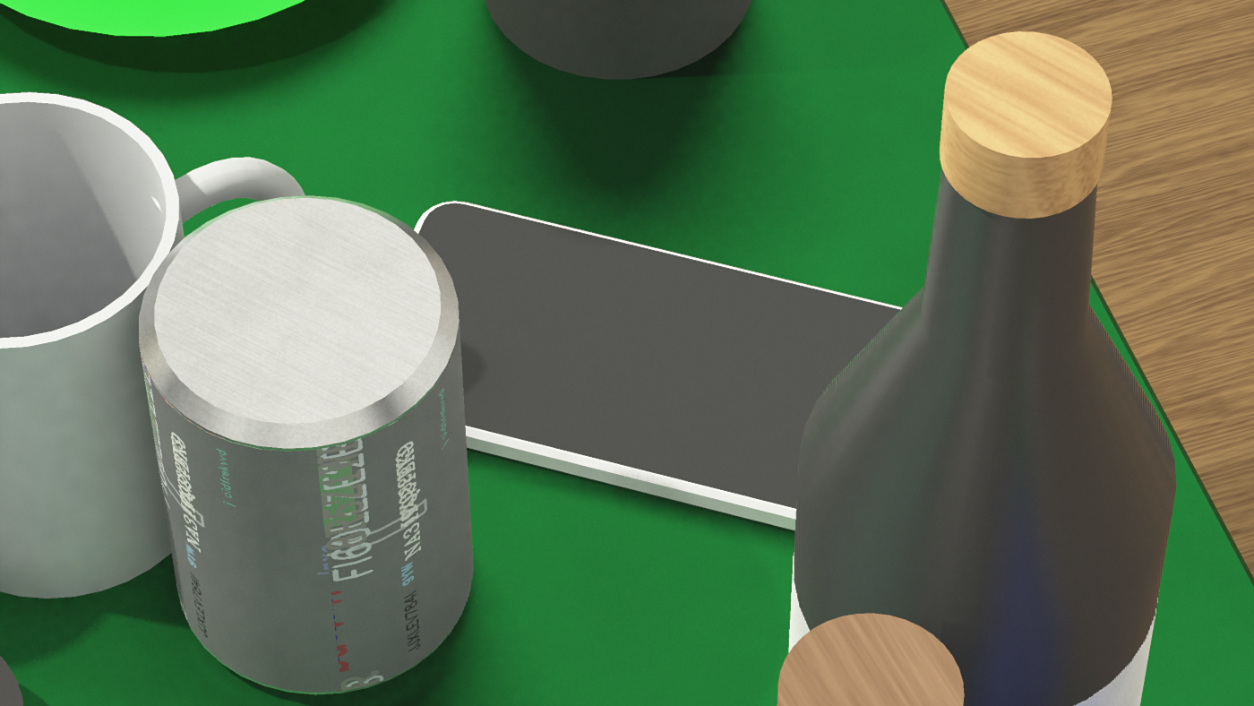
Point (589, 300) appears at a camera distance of 110.2 cm.
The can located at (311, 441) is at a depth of 95.2 cm.
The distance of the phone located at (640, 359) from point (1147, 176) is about 96.5 cm.
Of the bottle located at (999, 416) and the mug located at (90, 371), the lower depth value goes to the bottle.
